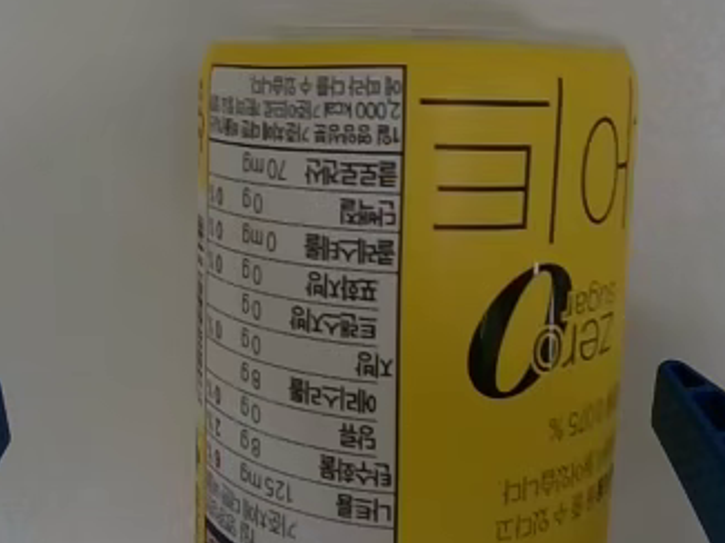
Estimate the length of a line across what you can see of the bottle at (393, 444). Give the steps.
Physical span ~ 5.9 cm
Edge pixels: (198, 443), (613, 447)
Apparent span = sqrt((613 - 198)**2 + (447 - 443)**2) = 415 px
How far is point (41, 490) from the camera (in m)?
0.173
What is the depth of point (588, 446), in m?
0.115
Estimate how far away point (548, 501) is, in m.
0.112
